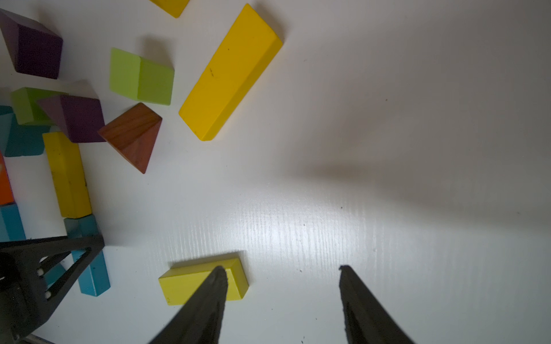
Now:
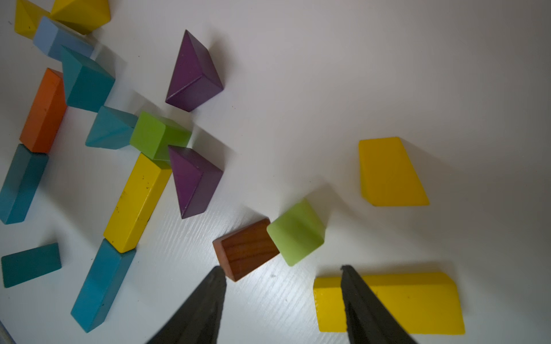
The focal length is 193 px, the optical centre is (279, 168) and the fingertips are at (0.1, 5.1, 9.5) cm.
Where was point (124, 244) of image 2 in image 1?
[75, 210]
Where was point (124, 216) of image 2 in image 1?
[62, 189]
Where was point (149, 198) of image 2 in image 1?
[66, 161]
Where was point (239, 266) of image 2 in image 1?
[120, 140]
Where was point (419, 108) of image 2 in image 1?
out of view
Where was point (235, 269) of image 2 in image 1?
[117, 143]
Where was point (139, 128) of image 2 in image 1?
[15, 108]
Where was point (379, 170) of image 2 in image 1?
out of view
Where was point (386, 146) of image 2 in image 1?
out of view
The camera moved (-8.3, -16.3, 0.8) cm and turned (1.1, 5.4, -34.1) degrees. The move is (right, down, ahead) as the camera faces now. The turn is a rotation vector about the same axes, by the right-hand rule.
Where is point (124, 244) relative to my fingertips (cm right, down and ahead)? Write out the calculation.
In image 1: (75, 210)
Lens distortion: small
Corrected for the turn = (75, 210) rotated by (-1.1, -5.4, 34.1) degrees = (45, 77)
Parallax in y = 77 − 244 = -167 px
Pixels from centre = 77 − 168 = -91 px
Depth = (focal length × move down − pixels from centre × move ahead) / parallax = (193 × (-16.3) − (-91) × 0.8) / (-167) = (-3145.9 − (-72.8)) / (-167) = -3073.1 / (-167) = 18.4 cm
Right of the camera ≈ -14.8 cm
Down from the camera ≈ 6.8 cm
From the fingertips = (right, down, depth) − fingertips = (-14.8, 6.8, 18.4) − (0.1, 5.1, 9.5) = (-14.9, 1.7, 8.9) cm
Is that point where the fingertips would close? no
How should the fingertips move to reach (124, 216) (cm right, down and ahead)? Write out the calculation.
In image 1: (62, 189)
Lens distortion: small
Corrected for the turn = (62, 189) rotated by (-1.1, -5.4, 34.1) degrees = (46, 50)
Parallax in y = 50 − 216 = -166 px
Pixels from centre = 50 − 168 = -118 px
Depth = (focal length × move down − pixels from centre × move ahead) / parallax = (193 × (-16.3) − (-118) × 0.8) / (-166) = (-3145.9 − (-94.4)) / (-166) = -3051.5 / (-166) = 18.4 cm
Right of the camera ≈ -14.9 cm
Down from the camera ≈ 4.2 cm
From the fingertips = (right, down, depth) − fingertips = (-14.9, 4.2, 18.4) − (0.1, 5.1, 9.5) = (-15.0, -0.9, 8.9) cm
Is that point where the fingertips would close? no
